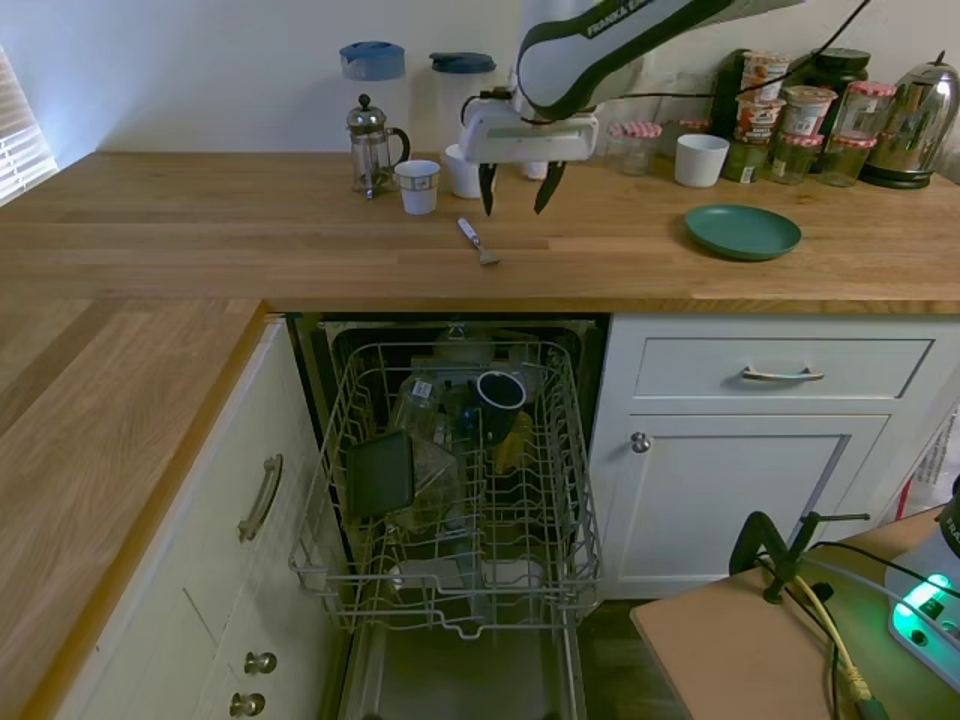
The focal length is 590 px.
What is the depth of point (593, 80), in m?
0.612
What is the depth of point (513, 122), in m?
0.805
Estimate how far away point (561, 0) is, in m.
0.682
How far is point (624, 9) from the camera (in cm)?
55.9
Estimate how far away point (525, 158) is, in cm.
85.3
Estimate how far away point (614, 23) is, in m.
0.570
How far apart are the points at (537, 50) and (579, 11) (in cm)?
11.3
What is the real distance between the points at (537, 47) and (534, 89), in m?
0.040
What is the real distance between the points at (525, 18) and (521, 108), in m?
0.104
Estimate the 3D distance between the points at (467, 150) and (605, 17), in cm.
28.5
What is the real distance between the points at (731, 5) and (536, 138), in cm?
34.2
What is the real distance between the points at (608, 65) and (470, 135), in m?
0.253
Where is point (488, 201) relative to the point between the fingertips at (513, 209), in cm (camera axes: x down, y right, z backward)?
-0.2, -4.1, 3.9
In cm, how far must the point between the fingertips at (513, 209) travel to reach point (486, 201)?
5.7
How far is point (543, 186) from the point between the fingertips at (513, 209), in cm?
5.8
